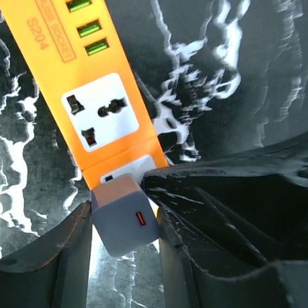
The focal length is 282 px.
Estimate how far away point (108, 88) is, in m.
0.151
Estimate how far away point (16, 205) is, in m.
0.187
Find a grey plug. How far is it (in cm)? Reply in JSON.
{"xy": [124, 214], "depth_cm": 13.1}
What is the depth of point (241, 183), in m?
0.118
